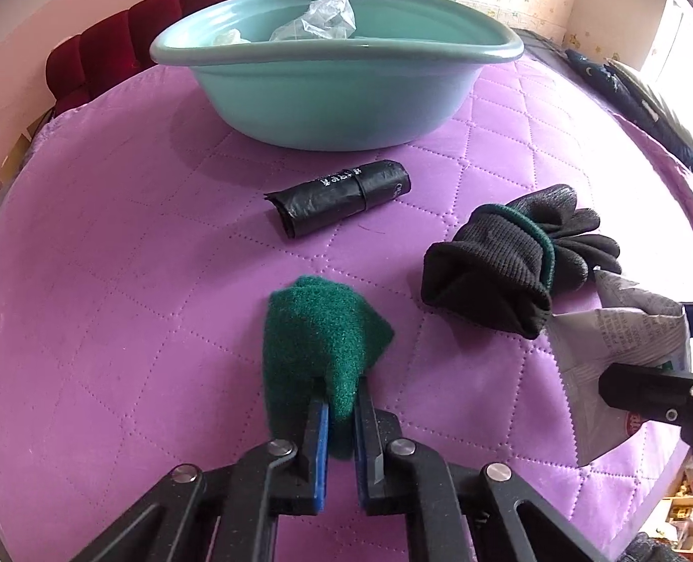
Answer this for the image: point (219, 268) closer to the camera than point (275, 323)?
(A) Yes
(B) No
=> (B)
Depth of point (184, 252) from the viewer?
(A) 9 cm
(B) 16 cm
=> (B)
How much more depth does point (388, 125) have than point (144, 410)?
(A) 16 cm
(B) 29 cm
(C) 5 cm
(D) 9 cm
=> (C)
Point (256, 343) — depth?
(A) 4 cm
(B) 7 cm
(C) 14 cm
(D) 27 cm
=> (C)
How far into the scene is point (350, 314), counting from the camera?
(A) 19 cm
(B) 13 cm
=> (B)
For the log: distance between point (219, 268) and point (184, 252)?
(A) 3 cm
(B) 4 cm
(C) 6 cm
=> (A)
